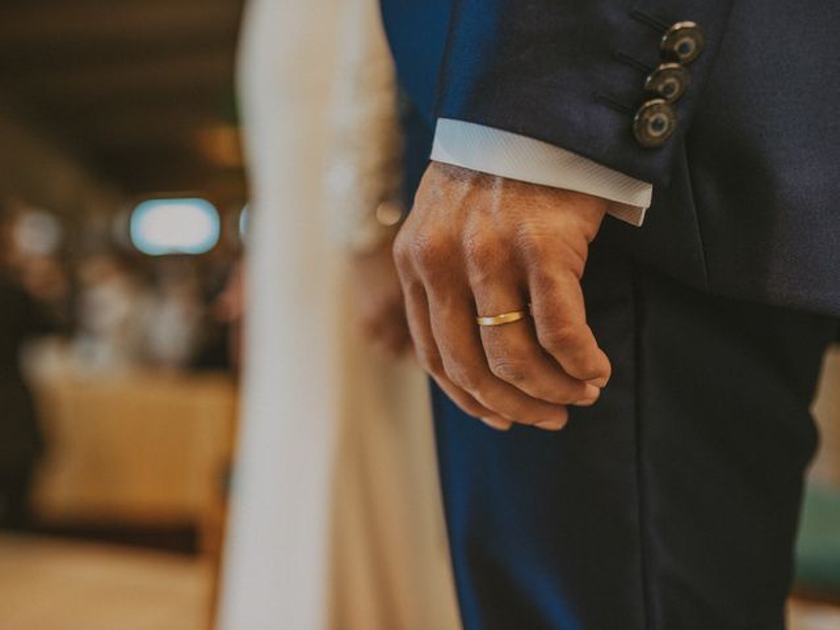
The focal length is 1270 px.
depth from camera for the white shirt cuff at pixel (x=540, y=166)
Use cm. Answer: About 52.4 centimeters from the camera.
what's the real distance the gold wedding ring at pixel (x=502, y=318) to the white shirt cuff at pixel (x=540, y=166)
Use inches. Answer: Approximately 2.6 inches.
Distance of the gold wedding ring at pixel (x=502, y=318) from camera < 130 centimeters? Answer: Yes.
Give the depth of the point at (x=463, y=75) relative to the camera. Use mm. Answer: I'd say 534 millimeters.
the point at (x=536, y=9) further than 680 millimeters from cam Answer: No.
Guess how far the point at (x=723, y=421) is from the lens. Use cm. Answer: 58.4 centimeters or so.
